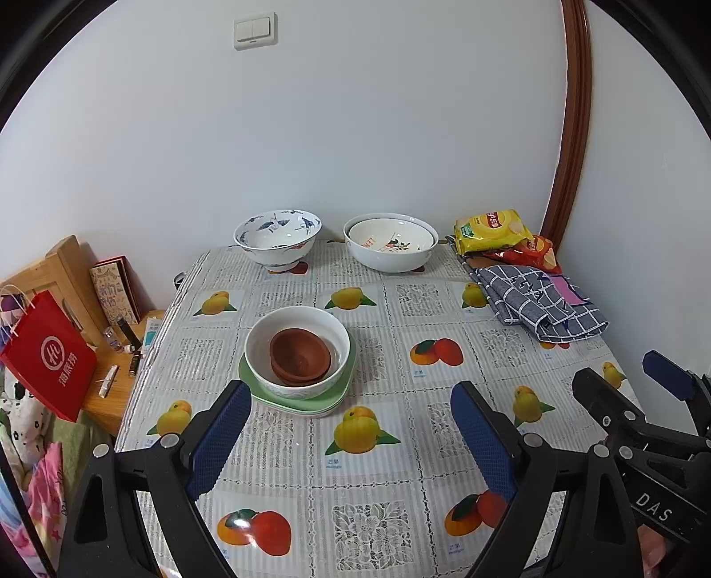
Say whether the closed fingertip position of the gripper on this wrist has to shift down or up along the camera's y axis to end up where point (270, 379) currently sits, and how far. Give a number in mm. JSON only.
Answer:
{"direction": "down", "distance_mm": 44}

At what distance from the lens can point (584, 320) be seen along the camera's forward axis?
15.49 inches

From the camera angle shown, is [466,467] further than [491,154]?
No

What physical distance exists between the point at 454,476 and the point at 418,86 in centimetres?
68.8

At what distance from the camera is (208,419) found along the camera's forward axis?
8.1cm

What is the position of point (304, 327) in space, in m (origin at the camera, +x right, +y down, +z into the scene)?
(-0.062, 0.024, 0.352)

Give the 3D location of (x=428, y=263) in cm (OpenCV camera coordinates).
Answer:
(16.7, -9.9, 57.2)

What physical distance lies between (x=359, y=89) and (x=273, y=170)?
0.26m

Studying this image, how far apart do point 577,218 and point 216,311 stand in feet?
3.03

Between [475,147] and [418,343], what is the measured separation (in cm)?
49.4

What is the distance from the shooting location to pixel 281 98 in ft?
1.40

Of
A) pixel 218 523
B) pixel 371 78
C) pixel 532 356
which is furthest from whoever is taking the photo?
pixel 371 78

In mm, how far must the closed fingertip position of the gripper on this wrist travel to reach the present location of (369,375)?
240

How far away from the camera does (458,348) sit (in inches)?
15.61

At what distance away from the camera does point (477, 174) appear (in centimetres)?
56.8

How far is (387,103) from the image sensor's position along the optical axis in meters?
0.46

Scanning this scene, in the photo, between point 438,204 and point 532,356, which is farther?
point 438,204

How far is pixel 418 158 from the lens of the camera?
54.2cm

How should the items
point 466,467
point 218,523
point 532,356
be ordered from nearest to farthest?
point 218,523, point 466,467, point 532,356

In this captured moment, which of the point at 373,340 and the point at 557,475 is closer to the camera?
the point at 557,475

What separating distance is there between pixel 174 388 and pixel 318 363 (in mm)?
225

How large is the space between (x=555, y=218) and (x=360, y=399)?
0.75 meters

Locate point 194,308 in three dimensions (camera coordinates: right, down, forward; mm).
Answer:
(-295, -2, 454)

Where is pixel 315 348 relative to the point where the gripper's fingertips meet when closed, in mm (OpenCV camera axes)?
(-43, 12, 194)

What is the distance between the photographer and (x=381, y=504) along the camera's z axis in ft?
0.77

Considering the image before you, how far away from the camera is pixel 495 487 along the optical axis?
66 mm

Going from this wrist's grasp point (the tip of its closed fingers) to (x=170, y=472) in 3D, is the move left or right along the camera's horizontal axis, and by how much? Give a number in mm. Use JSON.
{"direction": "left", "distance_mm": 52}
